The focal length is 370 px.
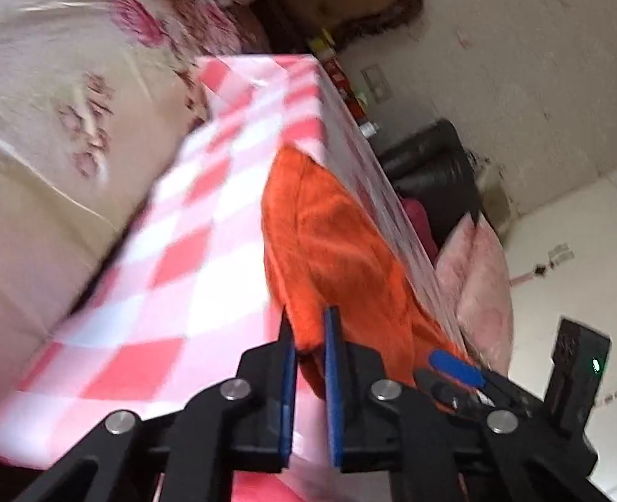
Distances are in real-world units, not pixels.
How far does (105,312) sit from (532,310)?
1.775 m

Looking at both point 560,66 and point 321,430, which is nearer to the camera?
point 321,430

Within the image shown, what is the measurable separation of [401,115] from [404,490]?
5.886 ft

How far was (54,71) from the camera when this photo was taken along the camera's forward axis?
1.010ft

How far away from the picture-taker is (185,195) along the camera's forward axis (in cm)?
37.4

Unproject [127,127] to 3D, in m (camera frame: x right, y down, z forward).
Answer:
(-0.226, -0.151, 0.412)

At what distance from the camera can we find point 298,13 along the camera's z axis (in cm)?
130.9

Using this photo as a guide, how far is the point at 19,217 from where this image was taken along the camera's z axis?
0.786ft

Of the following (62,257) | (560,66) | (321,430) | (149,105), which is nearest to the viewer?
(321,430)

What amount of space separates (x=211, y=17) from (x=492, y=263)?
129.1 cm

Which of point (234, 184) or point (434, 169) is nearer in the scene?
point (234, 184)

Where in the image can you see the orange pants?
[332, 239]

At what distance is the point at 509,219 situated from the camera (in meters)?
1.713

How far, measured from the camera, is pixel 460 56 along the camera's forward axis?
1.468 meters

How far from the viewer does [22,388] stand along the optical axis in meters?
0.192

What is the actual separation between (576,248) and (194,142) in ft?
6.226

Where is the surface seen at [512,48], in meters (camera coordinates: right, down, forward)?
(0.978, -0.951, 1.408)

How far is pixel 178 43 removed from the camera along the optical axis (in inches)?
23.87
